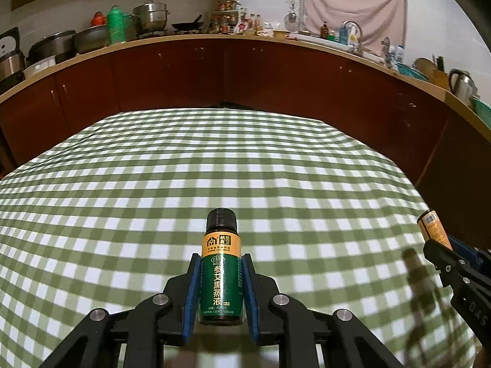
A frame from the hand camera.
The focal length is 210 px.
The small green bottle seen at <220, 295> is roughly 0.9 in across.
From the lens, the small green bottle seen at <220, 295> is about 3.9 in away.
